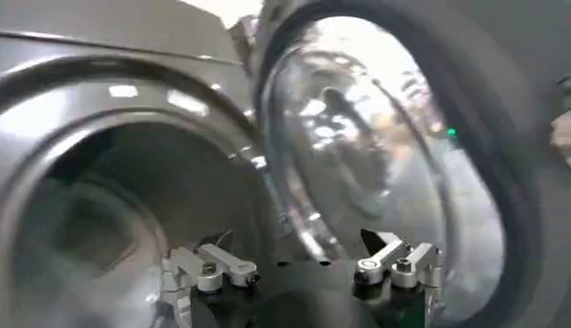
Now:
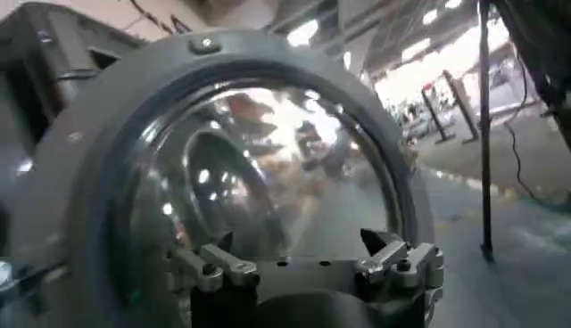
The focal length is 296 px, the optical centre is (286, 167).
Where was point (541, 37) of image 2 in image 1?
out of view
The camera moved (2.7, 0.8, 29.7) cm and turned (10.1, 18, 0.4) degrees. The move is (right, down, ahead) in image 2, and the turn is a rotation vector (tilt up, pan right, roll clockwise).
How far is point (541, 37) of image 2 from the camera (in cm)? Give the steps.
Match in image 1: out of view, so can't triangulate
Depth by eye ≈ 107.6 cm
